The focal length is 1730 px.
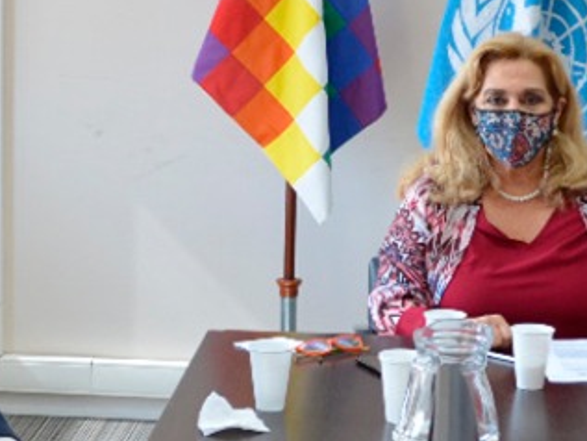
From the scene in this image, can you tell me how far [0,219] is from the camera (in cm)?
479

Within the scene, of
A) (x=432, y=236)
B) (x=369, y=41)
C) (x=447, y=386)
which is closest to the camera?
(x=447, y=386)

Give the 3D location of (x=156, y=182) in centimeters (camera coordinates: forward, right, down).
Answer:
(476, -37, -10)

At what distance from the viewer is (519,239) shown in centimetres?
324

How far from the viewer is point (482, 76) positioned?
333 cm

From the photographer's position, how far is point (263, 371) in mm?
2330

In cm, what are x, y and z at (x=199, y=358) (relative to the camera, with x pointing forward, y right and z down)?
(270, -14, 21)

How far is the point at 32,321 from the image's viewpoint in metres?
4.88

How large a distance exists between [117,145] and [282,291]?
644 mm

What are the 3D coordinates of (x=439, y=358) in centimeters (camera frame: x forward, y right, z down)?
(197, 17, 16)

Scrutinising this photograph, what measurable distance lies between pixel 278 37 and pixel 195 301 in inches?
35.6

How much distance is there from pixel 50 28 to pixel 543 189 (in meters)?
1.87

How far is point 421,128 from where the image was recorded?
4.28 m

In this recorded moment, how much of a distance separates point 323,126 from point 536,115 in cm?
109

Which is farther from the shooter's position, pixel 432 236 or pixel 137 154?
pixel 137 154

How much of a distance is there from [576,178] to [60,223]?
1953 mm

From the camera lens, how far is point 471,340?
2.20m

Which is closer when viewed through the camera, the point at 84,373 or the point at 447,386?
the point at 447,386

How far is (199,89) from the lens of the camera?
468cm

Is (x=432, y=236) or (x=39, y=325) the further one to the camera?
(x=39, y=325)

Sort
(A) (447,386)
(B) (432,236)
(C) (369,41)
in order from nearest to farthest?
(A) (447,386), (B) (432,236), (C) (369,41)

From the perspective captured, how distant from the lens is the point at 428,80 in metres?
4.45

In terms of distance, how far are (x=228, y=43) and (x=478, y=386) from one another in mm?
2358
